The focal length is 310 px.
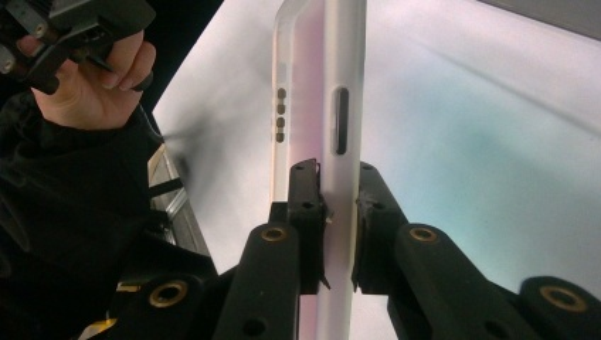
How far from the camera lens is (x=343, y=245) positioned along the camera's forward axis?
0.08 m

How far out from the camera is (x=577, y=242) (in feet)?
0.48

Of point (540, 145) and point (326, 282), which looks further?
point (540, 145)

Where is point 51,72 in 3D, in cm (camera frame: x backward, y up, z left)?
(-15.3, 4.8, 12.4)

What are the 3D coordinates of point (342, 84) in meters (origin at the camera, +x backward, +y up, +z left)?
(-0.067, 0.019, -0.009)

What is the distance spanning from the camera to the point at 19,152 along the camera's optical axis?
253 mm

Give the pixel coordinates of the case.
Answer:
[333,85]

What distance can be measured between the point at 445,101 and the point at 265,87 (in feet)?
0.60

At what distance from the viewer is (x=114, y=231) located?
1.077 ft

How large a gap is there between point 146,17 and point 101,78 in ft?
0.34

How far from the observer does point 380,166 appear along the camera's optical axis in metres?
0.22

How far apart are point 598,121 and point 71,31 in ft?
0.85

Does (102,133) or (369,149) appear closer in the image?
(369,149)

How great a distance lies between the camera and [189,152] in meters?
0.38

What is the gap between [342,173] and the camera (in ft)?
0.24

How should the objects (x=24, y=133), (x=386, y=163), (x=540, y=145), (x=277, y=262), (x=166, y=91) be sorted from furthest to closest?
(x=166, y=91)
(x=24, y=133)
(x=386, y=163)
(x=540, y=145)
(x=277, y=262)

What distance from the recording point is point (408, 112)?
0.22 metres
